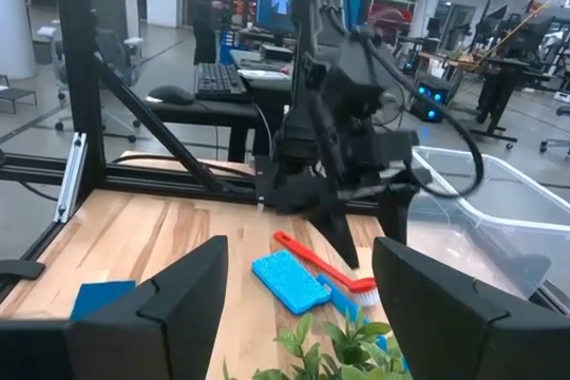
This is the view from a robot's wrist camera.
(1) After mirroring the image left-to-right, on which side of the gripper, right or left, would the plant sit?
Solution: Left.
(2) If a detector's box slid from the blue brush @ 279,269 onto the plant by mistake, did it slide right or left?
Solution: Right.
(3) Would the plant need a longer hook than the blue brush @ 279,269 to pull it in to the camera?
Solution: No.
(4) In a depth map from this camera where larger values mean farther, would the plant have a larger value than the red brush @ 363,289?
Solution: No.
